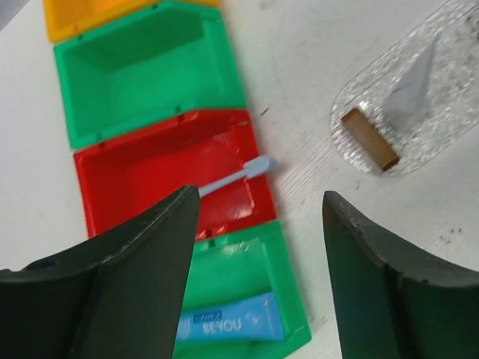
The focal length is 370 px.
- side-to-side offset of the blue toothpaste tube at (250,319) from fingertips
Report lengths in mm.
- 15 millimetres left
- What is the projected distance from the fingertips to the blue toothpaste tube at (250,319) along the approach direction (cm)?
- 2.0 centimetres
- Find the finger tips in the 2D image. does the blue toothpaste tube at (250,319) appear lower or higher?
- lower
